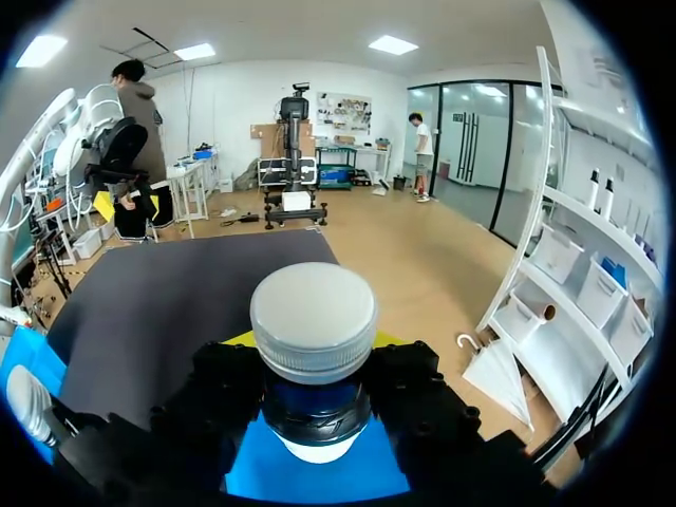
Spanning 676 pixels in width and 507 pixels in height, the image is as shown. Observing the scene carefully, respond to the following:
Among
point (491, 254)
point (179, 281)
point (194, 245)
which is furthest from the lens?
point (491, 254)

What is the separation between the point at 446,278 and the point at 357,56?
3.934 m

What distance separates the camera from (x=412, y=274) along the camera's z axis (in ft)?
5.785

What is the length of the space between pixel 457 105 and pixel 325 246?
3864 mm

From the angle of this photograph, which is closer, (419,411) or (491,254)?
(419,411)

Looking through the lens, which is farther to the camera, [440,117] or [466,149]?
[440,117]

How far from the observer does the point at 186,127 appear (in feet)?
9.869

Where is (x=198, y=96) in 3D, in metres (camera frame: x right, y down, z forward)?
(-2.268, -2.681, 2.808)

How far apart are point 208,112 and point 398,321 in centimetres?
418.7

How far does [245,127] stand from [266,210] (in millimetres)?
1977

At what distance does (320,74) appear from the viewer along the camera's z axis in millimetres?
3218

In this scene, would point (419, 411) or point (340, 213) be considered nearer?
point (419, 411)

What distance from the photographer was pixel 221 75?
9.029 ft

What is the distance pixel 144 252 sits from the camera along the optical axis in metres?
0.450

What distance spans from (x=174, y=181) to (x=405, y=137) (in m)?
4.367

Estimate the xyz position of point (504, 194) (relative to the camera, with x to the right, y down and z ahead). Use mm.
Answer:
(2472, -727, 2302)

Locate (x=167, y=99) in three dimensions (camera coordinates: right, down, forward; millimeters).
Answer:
(-2881, -2688, 2610)

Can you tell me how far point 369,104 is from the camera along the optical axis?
370.6cm

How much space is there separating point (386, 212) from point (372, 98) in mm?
2593

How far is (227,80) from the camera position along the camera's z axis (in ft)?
9.324

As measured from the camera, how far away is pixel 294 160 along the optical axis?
2219 mm

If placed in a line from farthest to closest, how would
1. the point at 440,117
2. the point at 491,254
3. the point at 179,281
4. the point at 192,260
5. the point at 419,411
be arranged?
the point at 440,117, the point at 491,254, the point at 192,260, the point at 179,281, the point at 419,411

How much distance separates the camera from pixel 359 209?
2.981 meters
